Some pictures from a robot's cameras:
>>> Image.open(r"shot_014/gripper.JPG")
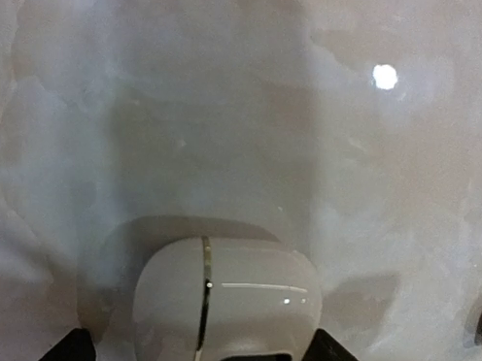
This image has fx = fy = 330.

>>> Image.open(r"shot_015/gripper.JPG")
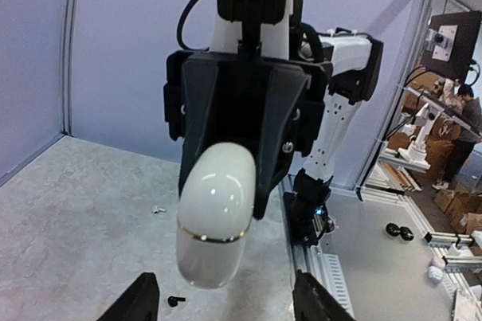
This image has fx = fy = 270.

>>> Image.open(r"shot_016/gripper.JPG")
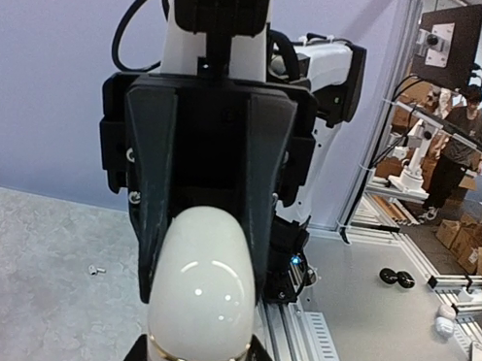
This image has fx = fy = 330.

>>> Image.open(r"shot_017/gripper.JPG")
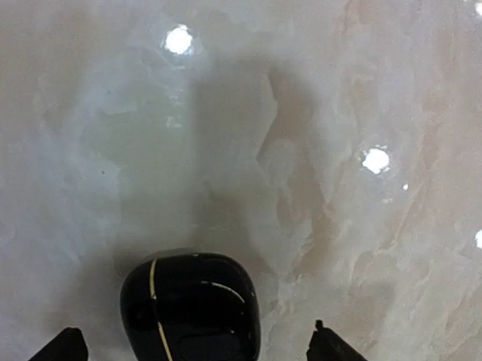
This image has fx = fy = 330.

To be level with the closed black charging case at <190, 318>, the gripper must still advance 0.5 centimeters.
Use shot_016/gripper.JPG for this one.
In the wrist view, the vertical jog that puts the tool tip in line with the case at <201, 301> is 3.7 centimeters up.
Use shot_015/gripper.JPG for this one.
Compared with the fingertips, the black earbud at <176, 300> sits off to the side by 8.1 centimeters to the left.
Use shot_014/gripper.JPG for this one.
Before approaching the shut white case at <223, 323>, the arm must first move 0.5 centimeters to the right and 3.3 centimeters up.
